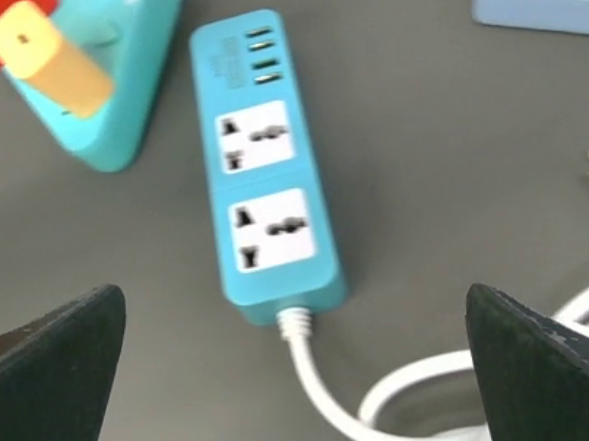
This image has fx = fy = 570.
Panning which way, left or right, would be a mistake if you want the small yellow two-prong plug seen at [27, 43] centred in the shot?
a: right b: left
a: right

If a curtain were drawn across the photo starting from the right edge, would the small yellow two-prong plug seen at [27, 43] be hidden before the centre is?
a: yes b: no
b: no

